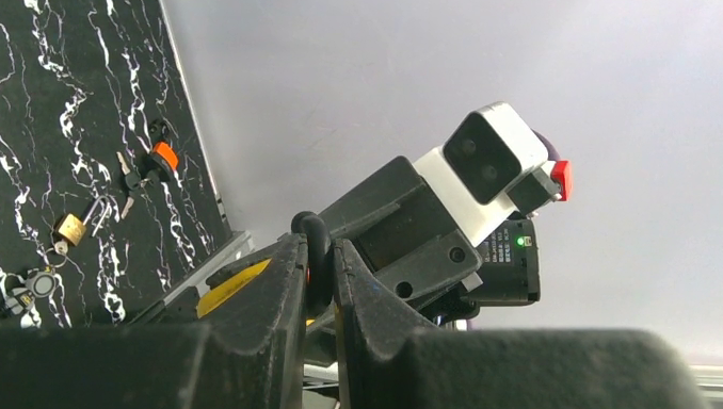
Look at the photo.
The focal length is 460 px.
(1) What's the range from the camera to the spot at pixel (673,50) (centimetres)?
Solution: About 58.8 cm from the camera.
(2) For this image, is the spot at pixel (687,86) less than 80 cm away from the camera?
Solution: Yes.
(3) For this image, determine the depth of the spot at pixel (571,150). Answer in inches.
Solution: That's 26.3 in.
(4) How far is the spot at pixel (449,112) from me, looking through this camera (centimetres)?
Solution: Close to 69.9 cm.
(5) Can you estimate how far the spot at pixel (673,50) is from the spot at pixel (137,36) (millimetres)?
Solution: Roughly 714 mm in a straight line.
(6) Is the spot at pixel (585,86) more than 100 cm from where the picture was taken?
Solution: No.
